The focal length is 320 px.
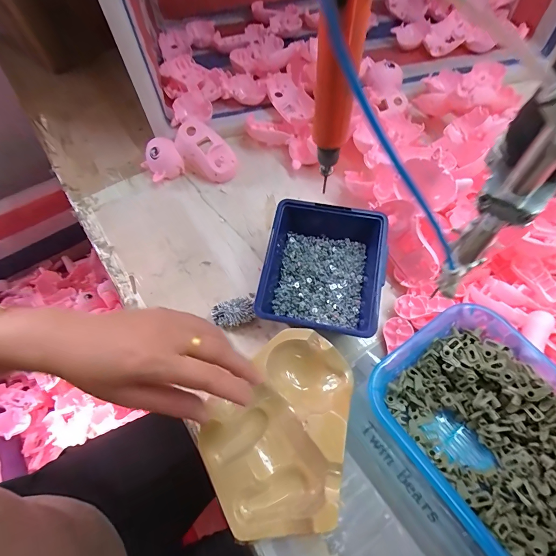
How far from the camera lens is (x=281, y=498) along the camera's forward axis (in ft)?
1.031

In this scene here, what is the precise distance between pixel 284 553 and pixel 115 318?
0.274m

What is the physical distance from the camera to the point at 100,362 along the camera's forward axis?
22.5 centimetres

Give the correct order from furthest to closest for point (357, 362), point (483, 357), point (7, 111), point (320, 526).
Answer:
point (7, 111) > point (357, 362) > point (483, 357) > point (320, 526)

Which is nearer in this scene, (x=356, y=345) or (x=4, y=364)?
(x=4, y=364)

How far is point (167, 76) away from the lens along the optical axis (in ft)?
2.107

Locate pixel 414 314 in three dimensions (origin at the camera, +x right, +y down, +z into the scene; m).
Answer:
(0.175, 0.047, 0.415)

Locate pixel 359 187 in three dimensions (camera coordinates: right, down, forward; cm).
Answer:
(12.1, -13.3, 47.8)

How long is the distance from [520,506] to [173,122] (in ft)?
2.314

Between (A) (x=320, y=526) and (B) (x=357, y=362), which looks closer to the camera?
(A) (x=320, y=526)

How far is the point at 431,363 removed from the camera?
368 mm

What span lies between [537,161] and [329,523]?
0.303 metres

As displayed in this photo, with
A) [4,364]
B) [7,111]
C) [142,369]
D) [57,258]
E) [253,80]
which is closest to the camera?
[142,369]

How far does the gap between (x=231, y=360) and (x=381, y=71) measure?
0.600 meters

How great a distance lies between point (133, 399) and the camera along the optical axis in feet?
0.769

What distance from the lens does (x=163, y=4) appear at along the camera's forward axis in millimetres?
704

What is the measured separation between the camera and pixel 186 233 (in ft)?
1.669

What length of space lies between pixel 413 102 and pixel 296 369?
0.521 meters

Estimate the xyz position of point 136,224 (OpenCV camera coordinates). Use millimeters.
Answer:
(-226, -86, 519)

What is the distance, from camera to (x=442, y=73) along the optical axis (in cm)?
60.0

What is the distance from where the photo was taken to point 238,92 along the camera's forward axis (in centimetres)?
59.6

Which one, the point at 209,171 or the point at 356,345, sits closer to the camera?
the point at 356,345

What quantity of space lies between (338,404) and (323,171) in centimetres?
25.1
